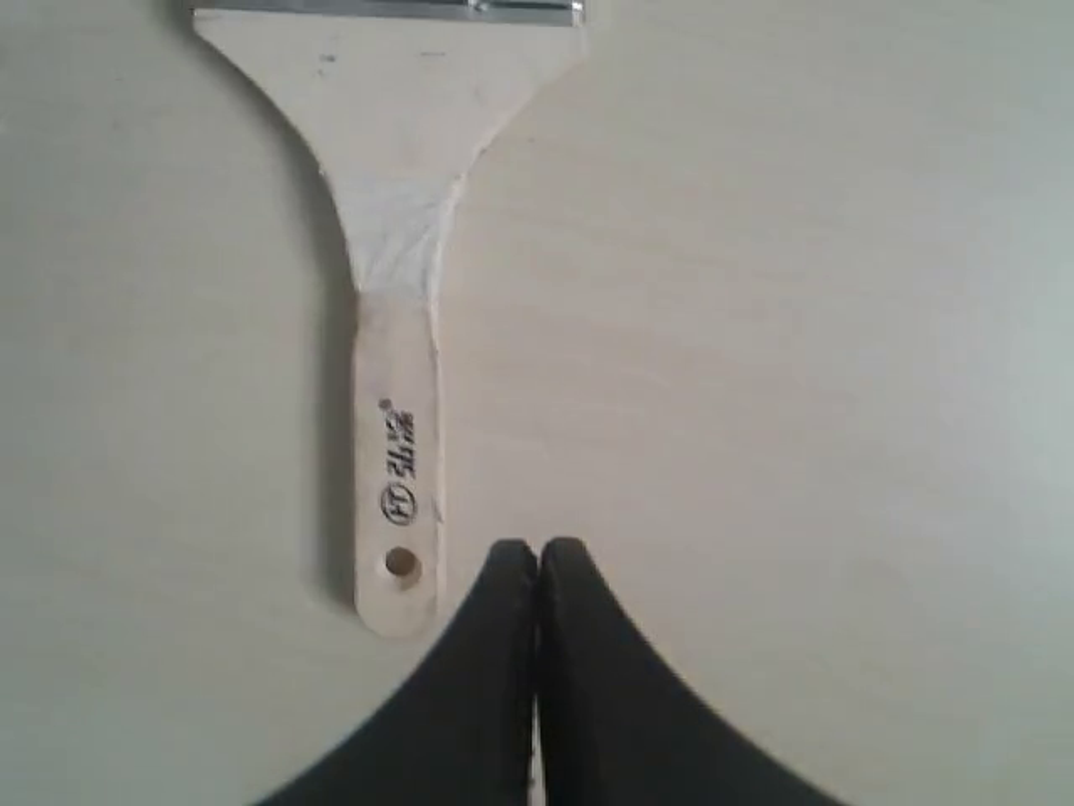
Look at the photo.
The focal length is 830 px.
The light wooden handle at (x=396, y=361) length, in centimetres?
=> 9.9 cm, roughly.
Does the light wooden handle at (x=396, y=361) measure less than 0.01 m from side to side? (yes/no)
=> No.
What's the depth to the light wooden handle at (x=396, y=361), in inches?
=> It's about 8.6 in away.
